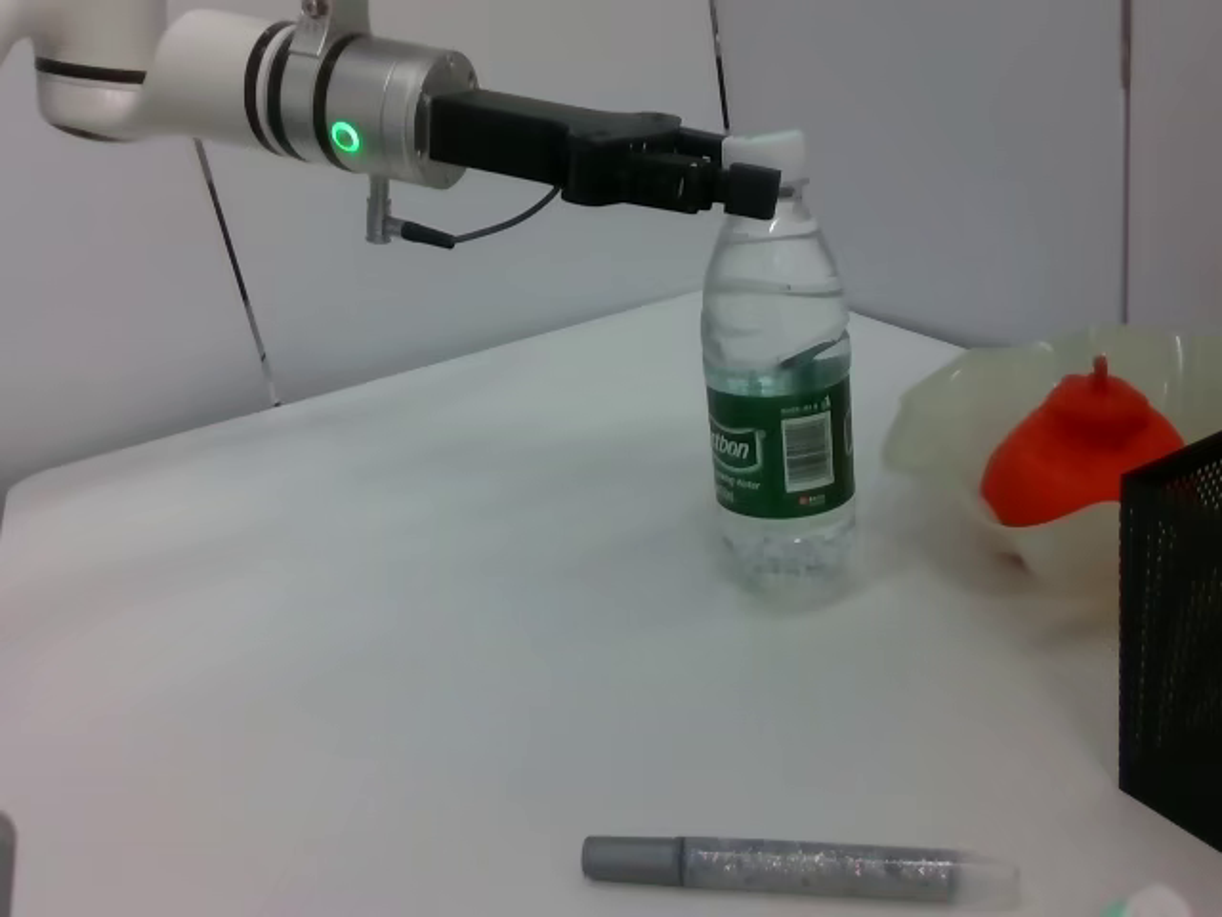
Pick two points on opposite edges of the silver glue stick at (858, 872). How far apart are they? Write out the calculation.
Real size ~ 13.0 cm
Edges: (581, 858), (1017, 881)
Apparent size = sqrt((1017 - 581)**2 + (881 - 858)**2) = 437 px
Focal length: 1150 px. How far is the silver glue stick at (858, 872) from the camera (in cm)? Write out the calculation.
Depth = focal length * real size / apparent size = 1150 * 13.0 / 437 = 34.2 cm
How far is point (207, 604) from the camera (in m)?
0.587
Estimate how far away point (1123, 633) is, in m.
0.344
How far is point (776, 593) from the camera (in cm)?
51.2
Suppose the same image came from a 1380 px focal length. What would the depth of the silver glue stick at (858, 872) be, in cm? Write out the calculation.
Depth = focal length * real size / apparent size = 1380 * 13.0 / 437 = 41.1 cm
